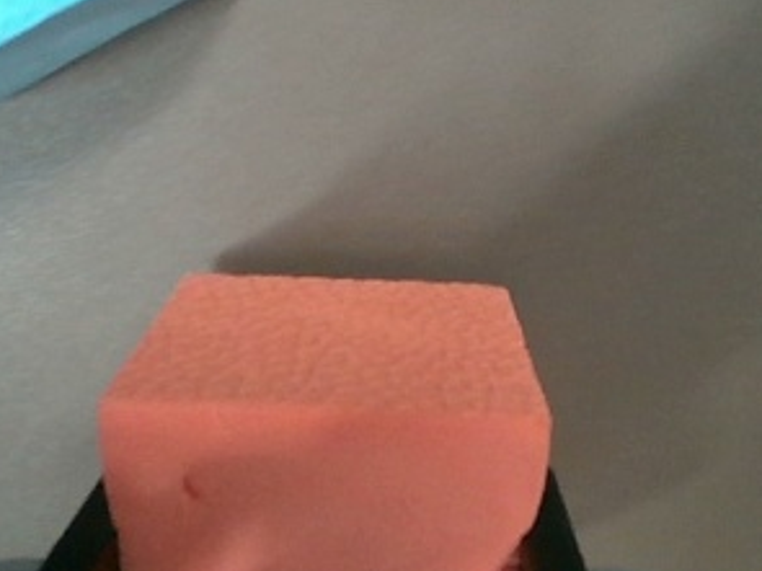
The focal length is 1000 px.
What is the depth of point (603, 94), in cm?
18.8
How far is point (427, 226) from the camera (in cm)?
19.2
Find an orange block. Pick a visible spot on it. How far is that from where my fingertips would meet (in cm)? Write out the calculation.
Where the fingertips would meet: at (330, 544), depth ≈ 16.4 cm
Orange block: at (329, 445), depth ≈ 12.9 cm
Ahead = object depth - fingertip depth = 12.9 - 16.4 = -3.5 cm
Right of the fingertips ≈ 0.2 cm
Down from the fingertips ≈ -2.6 cm
Distance = sqrt(ahead^2 + right^2 + down^2) = sqrt((-3.5)^2 + 0.2^2 + (-2.6)^2) = 4.4 cm
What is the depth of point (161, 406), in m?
0.128
